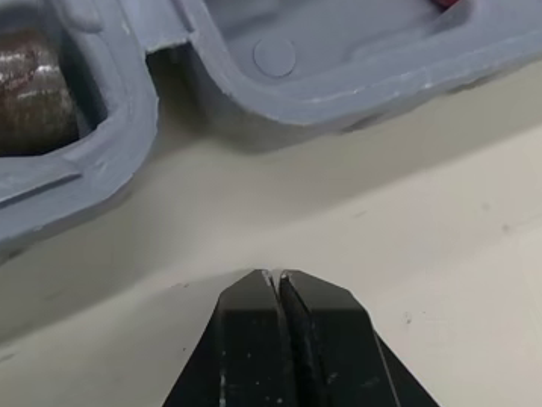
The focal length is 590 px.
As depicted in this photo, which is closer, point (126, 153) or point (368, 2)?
point (126, 153)

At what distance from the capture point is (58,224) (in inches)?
3.01

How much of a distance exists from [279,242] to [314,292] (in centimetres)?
1.5

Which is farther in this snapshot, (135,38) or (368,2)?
(368,2)

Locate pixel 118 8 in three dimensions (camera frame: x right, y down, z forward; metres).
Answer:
(-0.022, -0.029, 0.087)

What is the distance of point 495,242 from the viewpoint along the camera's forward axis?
0.114 metres

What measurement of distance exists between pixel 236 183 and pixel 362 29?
1.46 inches

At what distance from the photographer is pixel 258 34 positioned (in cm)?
10.3

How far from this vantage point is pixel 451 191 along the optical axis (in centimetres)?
11.3

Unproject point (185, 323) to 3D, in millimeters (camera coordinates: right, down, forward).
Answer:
(-14, 19, 94)

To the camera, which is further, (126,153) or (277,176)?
(277,176)

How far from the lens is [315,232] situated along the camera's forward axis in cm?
10.4

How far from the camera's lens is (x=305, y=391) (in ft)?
0.232

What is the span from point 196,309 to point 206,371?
0.022 meters

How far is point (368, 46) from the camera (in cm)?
11.1

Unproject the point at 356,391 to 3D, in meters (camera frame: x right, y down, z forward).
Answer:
(0.010, 0.021, 0.066)

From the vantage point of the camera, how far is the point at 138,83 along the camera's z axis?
0.084 meters

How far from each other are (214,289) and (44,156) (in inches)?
1.39

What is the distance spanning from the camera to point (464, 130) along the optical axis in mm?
117

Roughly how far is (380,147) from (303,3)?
0.029 meters

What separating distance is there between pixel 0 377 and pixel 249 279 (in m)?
0.041
